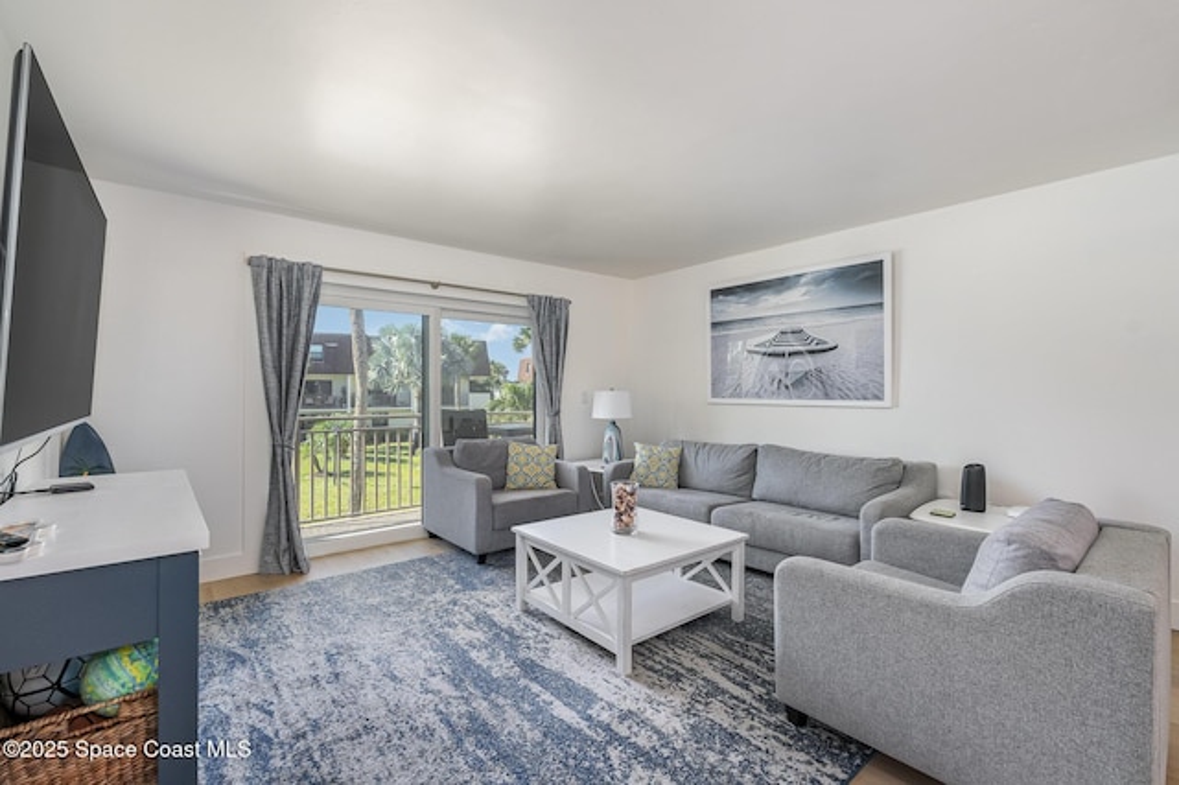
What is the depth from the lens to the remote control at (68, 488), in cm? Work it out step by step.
Opposite edges: (48, 490), (94, 485)
True size parallel to the image plane ≈ 15.4 cm
Size in the image = √((94 − 48)² + (490 − 485)²) = 46 px
Focal length ≈ 540 px
Distance from the camera = focal length × true size / size in the image = 540 × 15.4 / 46 = 180.8 cm
